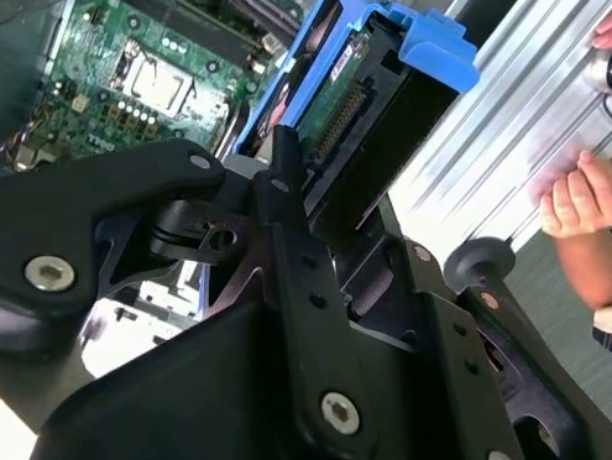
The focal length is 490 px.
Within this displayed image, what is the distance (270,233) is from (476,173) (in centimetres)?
45.8

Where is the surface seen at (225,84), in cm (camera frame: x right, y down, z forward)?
(-7.2, -13.1, 43.3)

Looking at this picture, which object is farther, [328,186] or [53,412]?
[328,186]

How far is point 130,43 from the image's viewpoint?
40.6 cm

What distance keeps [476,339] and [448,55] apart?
64 millimetres

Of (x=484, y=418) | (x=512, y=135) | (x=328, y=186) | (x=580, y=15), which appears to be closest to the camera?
(x=484, y=418)

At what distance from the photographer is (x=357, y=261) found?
135 mm

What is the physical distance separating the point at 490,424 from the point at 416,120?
0.241 feet

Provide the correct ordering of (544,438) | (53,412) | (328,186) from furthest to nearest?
(328,186) > (544,438) > (53,412)

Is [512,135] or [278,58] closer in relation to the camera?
[278,58]

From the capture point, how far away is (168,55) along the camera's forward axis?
415mm

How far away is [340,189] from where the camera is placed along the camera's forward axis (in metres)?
0.132

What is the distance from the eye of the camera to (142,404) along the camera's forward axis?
0.203 feet

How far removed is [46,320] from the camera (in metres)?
0.063

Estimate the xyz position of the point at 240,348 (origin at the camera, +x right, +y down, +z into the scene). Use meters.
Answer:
(-0.010, 0.018, 0.077)

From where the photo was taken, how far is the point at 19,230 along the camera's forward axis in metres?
0.070

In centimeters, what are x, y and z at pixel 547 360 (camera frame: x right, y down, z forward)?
(5.3, 2.8, 10.9)

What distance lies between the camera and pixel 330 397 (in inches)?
2.69

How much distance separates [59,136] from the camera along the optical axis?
0.455 meters

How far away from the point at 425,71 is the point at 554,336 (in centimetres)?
201.3

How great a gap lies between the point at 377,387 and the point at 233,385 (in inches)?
0.99

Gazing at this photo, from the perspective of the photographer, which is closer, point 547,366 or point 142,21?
point 547,366

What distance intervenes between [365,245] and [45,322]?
0.089m
